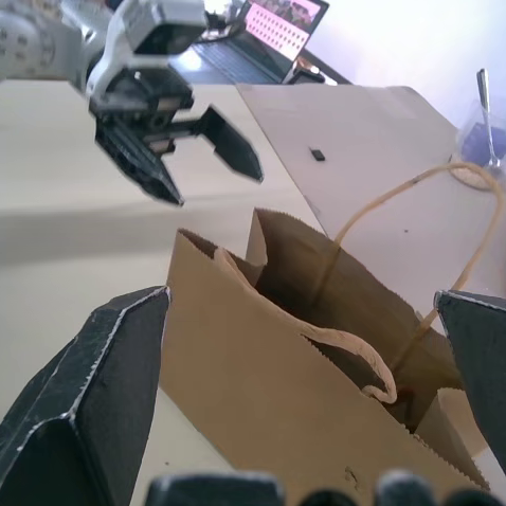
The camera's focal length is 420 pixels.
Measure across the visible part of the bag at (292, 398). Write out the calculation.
True size ≈ 15.3 cm
Opposite edges: (235, 467), (386, 289)
Size in pixels = √((386 − 235)² + (467 − 289)²) = 233 px
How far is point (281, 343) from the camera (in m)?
0.202
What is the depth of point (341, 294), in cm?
27.3
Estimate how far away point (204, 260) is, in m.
0.220
